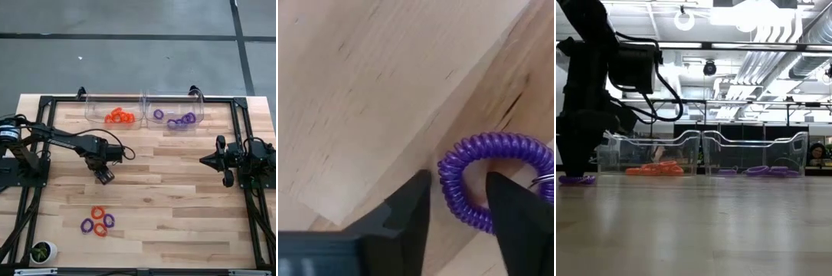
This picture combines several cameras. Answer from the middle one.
### How far should the hand move laterally to line up with the purple spring keychain near (501, 143), in centimetres? Answer in a sentence.
The lateral shift required before the jaws line up with the purple spring keychain near (501, 143) is 1.1 cm to the right.

